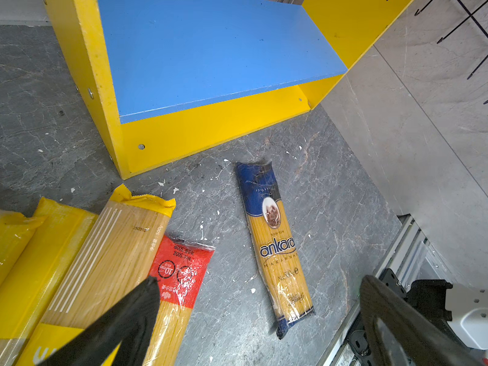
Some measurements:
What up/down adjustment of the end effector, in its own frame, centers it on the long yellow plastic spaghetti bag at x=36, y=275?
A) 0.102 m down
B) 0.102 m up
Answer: A
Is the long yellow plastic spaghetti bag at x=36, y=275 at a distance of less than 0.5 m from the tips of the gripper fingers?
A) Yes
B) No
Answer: A
